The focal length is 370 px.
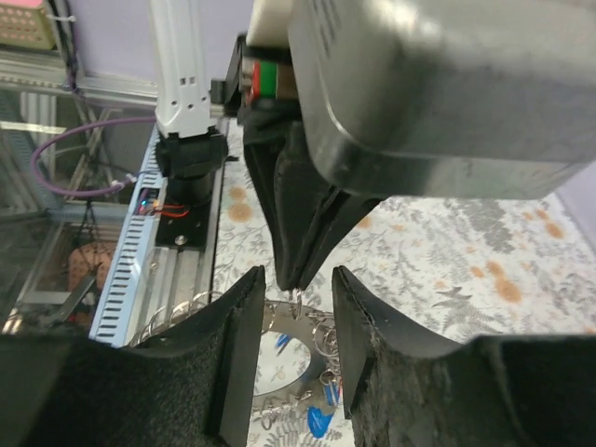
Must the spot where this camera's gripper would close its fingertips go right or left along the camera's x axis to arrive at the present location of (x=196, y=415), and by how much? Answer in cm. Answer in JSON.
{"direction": "left", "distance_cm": 1.7}

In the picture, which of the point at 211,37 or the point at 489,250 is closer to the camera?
the point at 489,250

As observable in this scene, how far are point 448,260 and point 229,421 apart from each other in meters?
0.587

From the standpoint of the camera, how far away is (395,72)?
43mm

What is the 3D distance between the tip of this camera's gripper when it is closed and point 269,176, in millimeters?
50

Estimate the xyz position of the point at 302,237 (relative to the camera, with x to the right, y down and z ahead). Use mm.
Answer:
(0, 4, 153)

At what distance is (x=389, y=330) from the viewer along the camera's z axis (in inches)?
3.26

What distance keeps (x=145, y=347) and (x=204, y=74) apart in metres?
0.399

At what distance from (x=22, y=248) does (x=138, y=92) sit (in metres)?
0.365

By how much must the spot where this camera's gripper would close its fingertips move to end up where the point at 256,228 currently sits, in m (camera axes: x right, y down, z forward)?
(-0.068, -0.017, 0.414)

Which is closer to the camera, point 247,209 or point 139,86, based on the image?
point 247,209

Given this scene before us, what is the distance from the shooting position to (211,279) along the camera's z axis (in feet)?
1.638

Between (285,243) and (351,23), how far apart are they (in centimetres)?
11.4

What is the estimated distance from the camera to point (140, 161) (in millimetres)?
614

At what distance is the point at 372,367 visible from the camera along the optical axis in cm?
6.4

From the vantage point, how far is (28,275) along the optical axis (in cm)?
47.8

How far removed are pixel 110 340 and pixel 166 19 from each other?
1.158ft

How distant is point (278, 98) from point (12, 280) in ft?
1.768

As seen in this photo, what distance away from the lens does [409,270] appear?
0.572m

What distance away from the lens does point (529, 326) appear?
0.553m

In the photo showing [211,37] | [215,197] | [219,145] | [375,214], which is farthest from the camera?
[211,37]

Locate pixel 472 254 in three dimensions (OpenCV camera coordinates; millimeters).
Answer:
(294, 46, 622)

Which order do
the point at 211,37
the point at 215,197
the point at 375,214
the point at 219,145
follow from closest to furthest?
the point at 219,145
the point at 215,197
the point at 375,214
the point at 211,37

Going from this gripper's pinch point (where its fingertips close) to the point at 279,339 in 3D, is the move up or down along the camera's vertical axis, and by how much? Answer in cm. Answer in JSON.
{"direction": "down", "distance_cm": 12.3}

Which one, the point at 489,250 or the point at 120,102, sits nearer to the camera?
the point at 489,250

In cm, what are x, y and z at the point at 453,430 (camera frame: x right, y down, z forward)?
(1.6, 2.2, 3.9)

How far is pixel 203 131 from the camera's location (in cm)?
45.1
